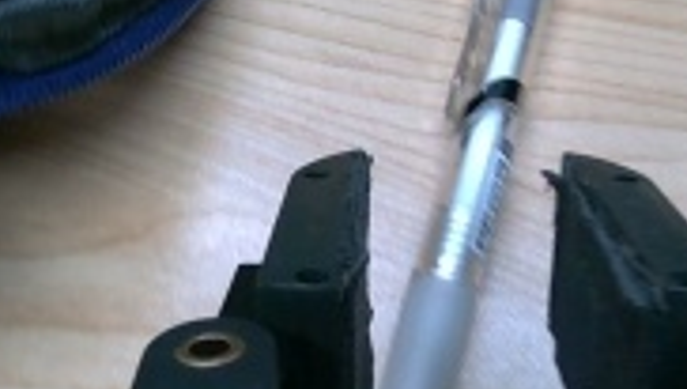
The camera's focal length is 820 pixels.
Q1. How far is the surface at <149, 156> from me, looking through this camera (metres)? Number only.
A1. 0.161

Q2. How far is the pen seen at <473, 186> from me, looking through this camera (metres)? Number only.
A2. 0.141

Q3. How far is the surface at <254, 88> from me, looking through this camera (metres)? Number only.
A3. 0.168

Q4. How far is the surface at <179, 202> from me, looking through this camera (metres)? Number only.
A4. 0.155

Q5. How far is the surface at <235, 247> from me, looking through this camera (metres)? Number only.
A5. 0.149

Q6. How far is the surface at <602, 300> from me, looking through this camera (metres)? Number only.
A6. 0.081

